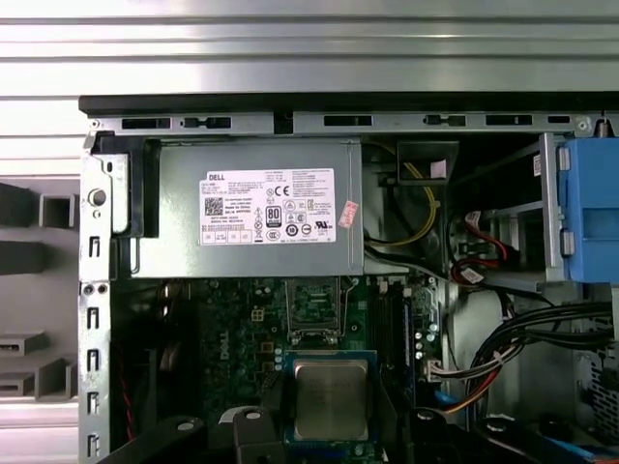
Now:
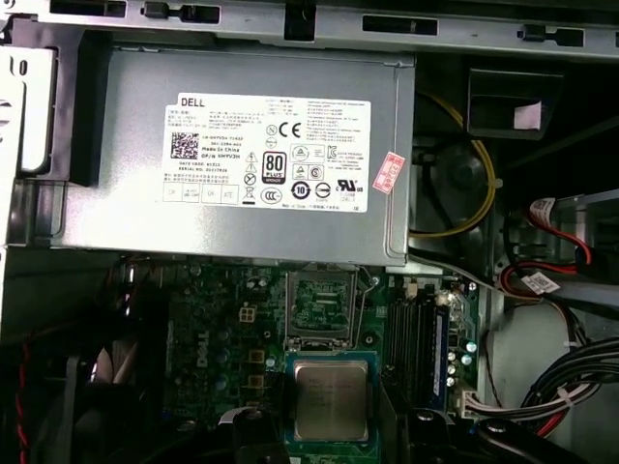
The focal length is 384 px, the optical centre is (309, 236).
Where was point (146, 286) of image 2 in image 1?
[180, 299]
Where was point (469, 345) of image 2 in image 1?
[432, 326]
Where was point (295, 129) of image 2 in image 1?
[285, 190]
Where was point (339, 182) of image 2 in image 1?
[317, 223]
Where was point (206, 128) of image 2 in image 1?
[227, 193]
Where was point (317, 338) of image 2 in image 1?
[314, 329]
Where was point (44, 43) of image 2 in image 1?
[121, 149]
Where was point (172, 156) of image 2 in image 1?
[206, 213]
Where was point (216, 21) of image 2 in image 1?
[229, 126]
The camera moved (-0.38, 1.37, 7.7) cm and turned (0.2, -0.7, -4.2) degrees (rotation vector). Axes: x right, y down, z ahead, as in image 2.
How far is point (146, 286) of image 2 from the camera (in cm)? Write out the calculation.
Same point in image 1: (180, 299)
Lens distortion: small
With the camera's turn undone = (180, 299) rotated by (-0.2, 0.7, 4.2) degrees = (181, 291)
Shift in x = 181 - 146 = 35 px
Pixels from centre = 181 - 309 = -128 px
Depth = (focal length * move right - pixels from centre * move ahead) / shift = (384 * (-0.38) - (-128) * 7.7) / 35 = (-145.92 - (-985.6)) / 35 = 839.68 / 35 = 24.0 cm
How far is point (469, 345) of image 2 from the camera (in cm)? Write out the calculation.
Same point in image 1: (432, 326)
Lens distortion: small
With the camera's turn undone = (432, 326) rotated by (-0.2, 0.7, 4.2) degrees = (430, 337)
Shift in x = 430 - 469 = -39 px
Pixels from centre = 430 - 309 = 121 px
Depth = (focal length * move right - pixels from centre * move ahead) / shift = (384 * (-0.38) - 121 * 7.7) / (-39) = (-145.92 - 931.7) / (-39) = -1077.62 / (-39) = 27.6 cm
